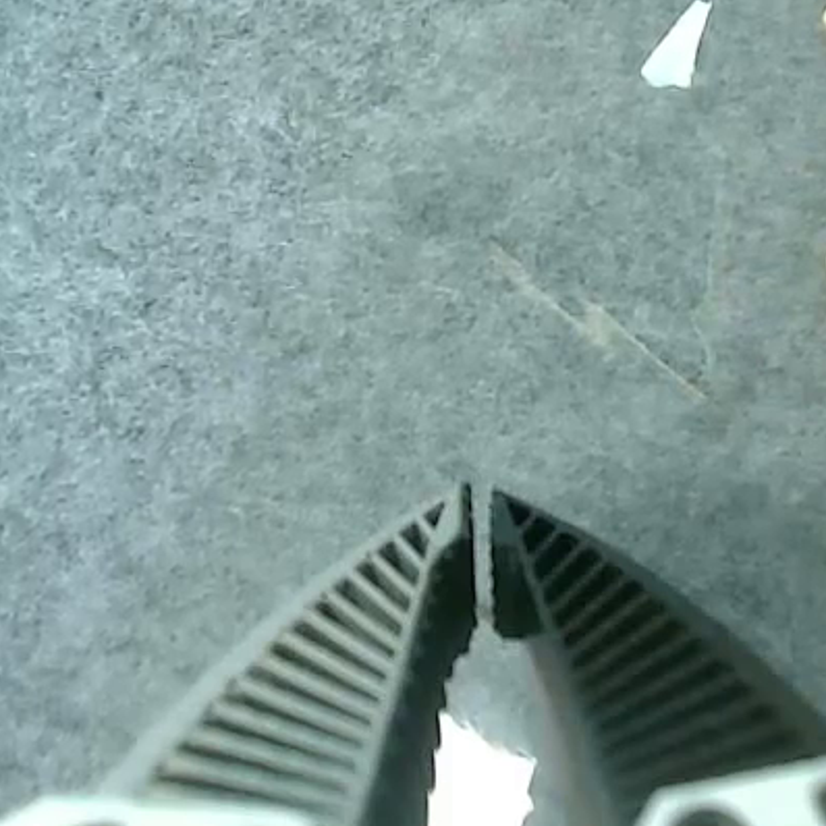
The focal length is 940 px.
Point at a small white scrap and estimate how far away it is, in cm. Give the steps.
Position in the image: (679, 48)
Edges: (663, 87), (683, 11)
Size in the image = √((683 - 663)² + (87 - 11)²) = 79 px
Actual size ≈ 1.3 cm
Depth = focal length · actual size / size in the image = 940 · 1.3 / 79 = 15.5 cm
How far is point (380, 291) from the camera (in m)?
0.15
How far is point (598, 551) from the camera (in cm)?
11.1
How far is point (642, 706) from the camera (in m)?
0.09
